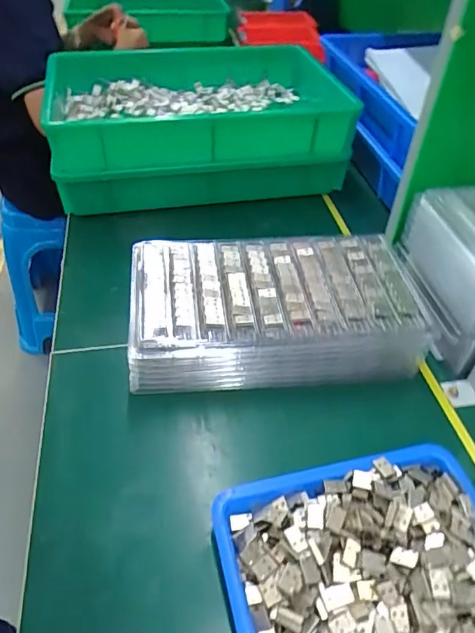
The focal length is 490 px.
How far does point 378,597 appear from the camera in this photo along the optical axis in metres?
0.35

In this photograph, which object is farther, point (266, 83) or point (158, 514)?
point (266, 83)

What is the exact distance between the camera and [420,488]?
404mm

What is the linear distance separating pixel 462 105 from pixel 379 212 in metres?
0.26

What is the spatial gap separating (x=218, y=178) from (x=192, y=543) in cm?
50.6

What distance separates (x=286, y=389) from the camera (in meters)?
0.51

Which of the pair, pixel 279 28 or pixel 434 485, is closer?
pixel 434 485

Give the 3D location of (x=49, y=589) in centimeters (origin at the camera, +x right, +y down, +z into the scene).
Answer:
(-13.9, 20.1, 36.1)

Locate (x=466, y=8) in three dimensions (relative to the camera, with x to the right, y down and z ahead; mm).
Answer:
(206, -278, 442)

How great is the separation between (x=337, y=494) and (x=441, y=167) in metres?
0.42

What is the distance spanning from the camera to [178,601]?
36.9 cm

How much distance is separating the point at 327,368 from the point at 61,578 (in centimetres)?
29.6

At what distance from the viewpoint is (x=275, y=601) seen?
34.2 cm

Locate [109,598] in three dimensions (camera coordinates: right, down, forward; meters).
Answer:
(-0.096, 0.211, 0.367)

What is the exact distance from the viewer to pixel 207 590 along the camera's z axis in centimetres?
37.5

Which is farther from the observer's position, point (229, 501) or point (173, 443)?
point (173, 443)

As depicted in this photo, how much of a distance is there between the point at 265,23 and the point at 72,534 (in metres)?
1.31

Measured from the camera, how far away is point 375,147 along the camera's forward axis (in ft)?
2.37

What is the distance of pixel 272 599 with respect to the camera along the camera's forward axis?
0.34 meters

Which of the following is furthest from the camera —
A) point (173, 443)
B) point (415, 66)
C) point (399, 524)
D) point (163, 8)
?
point (163, 8)

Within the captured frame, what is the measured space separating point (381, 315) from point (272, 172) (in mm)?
335

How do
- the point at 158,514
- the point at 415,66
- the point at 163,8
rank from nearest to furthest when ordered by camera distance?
the point at 158,514 → the point at 415,66 → the point at 163,8

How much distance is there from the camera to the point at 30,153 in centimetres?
108.2
